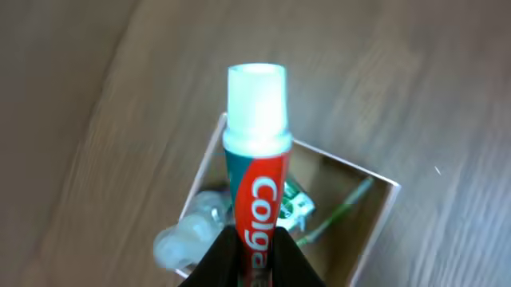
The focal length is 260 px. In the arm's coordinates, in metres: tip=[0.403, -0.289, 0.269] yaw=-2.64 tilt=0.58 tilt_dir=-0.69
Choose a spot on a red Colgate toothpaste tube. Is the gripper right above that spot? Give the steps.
Red Colgate toothpaste tube: at (257, 175)
Spot straight below the gripper: (254, 235)
Error right in the image ~ 0.008 m
Error up in the image ~ 0.023 m
Image right, in the arm's axes = (cos(yaw), sin(yaw)) = (cos(-2.64), sin(-2.64)) = (-0.877, -0.481)
Image up, in the arm's axes = (-sin(yaw), cos(yaw)) = (0.481, -0.877)
Move = error right * image right + error up * image up = 0.008 * (-0.877, -0.481) + 0.023 * (0.481, -0.877) = (0.004, -0.024) m
Target = tip + move = (0.403, -0.289) + (0.004, -0.024) = (0.407, -0.313) m
Distance to move = sqrt(0.004**2 + (-0.024)**2) = 0.024 m
Lined up (within 0.02 m)? 0.024 >= 0.02, so no
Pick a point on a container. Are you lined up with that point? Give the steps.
Container: at (382, 209)
Spot straight below the gripper: (254, 235)
Error right in the image ~ 0.102 m
Error up in the image ~ -0.032 m (measured parallel to the ground, though from here the point appears above the landing spot)
Image right, in the arm's axes = (cos(yaw), sin(yaw)) = (cos(-2.64), sin(-2.64)) = (-0.877, -0.481)
Image up, in the arm's axes = (-sin(yaw), cos(yaw)) = (0.481, -0.877)
Move = error right * image right + error up * image up = 0.102 * (-0.877, -0.481) + (-0.032) * (0.481, -0.877) = (-0.105, -0.021) m
Target = tip + move = (0.403, -0.289) + (-0.105, -0.021) = (0.298, -0.310) m
Distance to move = sqrt((-0.105)**2 + (-0.021)**2) = 0.107 m
Lined up (within 0.02 m)? 0.107 >= 0.02, so no
